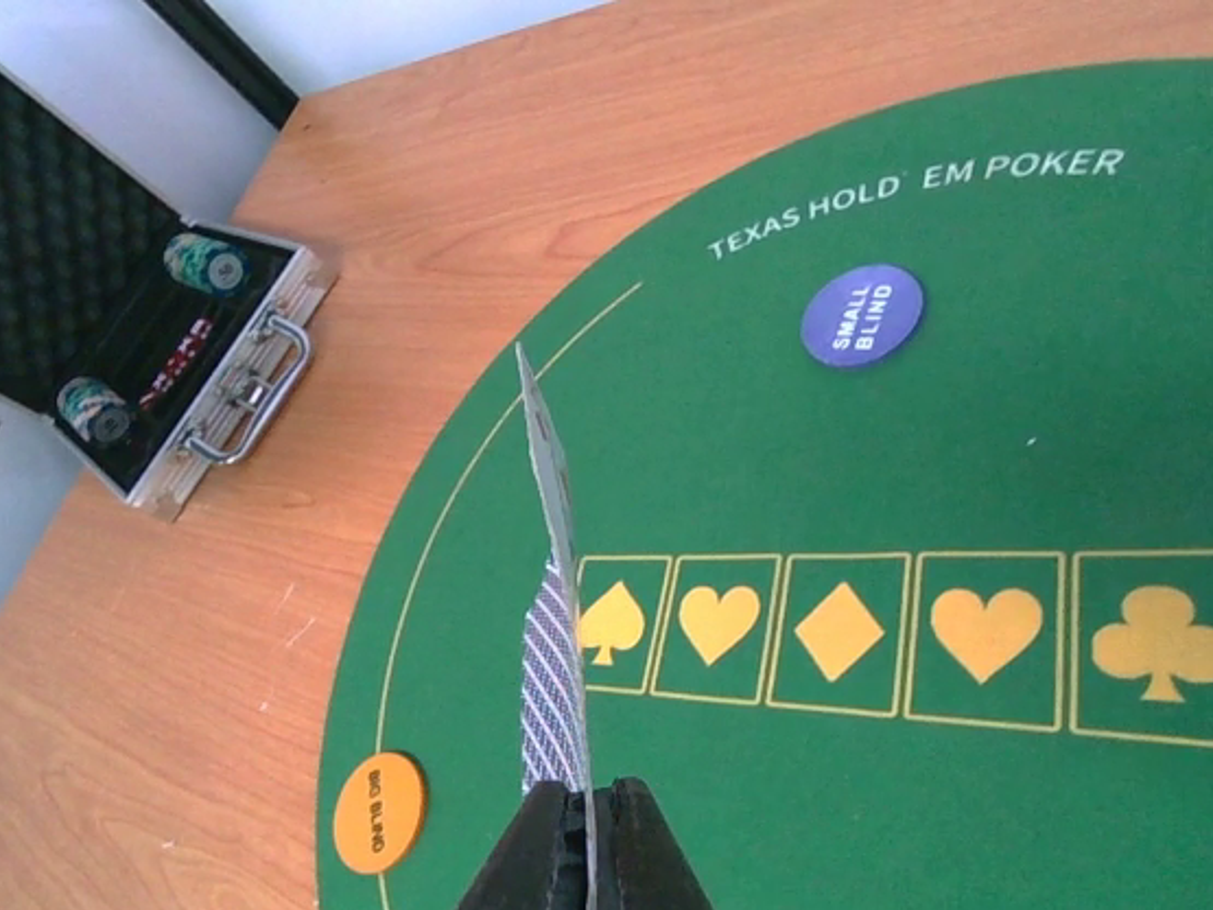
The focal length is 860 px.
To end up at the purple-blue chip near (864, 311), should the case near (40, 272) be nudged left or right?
right
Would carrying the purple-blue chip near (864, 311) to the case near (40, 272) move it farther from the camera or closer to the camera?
farther
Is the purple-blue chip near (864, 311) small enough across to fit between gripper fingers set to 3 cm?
no
